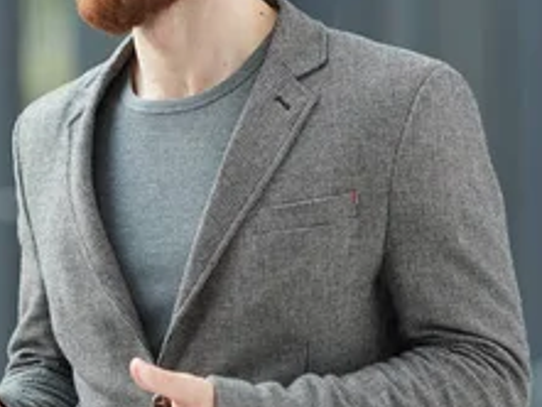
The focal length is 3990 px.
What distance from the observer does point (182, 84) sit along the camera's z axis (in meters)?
3.77

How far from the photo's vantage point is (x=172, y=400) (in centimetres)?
329

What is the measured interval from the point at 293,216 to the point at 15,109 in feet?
17.6

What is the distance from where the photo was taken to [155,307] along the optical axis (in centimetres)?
365

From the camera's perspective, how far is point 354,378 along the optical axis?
3471 millimetres

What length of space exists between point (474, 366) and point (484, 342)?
0.04m

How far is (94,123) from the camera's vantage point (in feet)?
12.5

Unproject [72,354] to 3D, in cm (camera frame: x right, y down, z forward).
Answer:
(-18, 14, 370)

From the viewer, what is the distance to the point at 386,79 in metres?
3.64

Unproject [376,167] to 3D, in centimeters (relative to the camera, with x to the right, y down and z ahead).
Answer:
(9, -3, 356)

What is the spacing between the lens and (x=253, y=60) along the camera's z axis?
3.74 m

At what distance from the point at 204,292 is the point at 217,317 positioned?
26 mm

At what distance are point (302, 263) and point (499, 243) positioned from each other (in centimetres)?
19

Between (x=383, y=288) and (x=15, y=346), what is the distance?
1.49 ft

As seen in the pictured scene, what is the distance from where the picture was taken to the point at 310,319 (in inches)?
140

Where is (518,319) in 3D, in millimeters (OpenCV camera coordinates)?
(227, 107, 3661)

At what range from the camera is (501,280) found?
360 centimetres

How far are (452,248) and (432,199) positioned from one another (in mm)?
47
